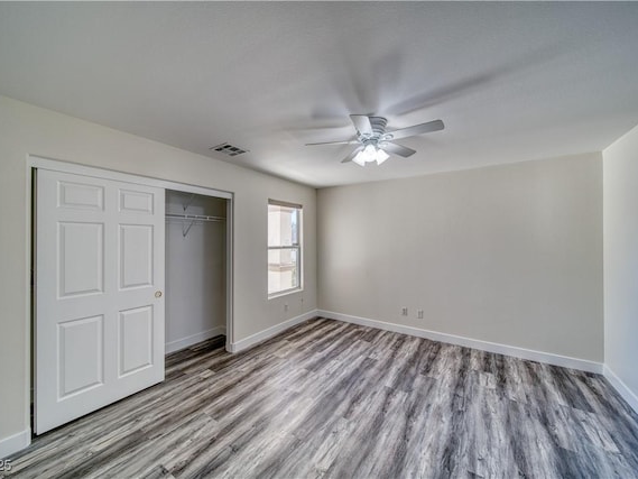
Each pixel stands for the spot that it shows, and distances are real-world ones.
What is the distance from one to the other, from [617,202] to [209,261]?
4.96 m

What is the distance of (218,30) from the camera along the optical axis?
49.6 inches

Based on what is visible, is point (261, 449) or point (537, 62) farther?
point (261, 449)

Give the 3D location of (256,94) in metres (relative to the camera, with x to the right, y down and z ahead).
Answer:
(-0.44, -1.01, 1.82)

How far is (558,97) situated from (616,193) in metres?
1.74

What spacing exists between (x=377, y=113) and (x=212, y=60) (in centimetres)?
123

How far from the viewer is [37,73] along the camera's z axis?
1.54 m

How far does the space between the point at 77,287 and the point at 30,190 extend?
32.9 inches

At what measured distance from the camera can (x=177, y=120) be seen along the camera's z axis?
219 cm

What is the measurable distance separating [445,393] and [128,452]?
2.77 metres

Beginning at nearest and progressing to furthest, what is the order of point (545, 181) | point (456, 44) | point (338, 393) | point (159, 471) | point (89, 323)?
point (456, 44) < point (159, 471) < point (89, 323) < point (338, 393) < point (545, 181)

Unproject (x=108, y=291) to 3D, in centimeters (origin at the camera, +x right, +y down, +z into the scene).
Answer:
(-194, 47, 232)

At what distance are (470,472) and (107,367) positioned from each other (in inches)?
118

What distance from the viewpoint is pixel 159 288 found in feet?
8.99

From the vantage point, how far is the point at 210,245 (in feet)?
13.3

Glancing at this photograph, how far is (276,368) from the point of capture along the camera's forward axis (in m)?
3.11

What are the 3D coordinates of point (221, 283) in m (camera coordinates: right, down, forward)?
(-1.61, 0.72, 4.22)

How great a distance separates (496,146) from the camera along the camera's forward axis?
2.92m

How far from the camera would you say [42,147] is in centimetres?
193

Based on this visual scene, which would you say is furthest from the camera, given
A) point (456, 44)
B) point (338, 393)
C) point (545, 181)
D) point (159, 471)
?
point (545, 181)

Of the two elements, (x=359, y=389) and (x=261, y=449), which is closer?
(x=261, y=449)

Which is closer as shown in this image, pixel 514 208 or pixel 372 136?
pixel 372 136

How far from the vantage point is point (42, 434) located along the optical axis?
1950 millimetres
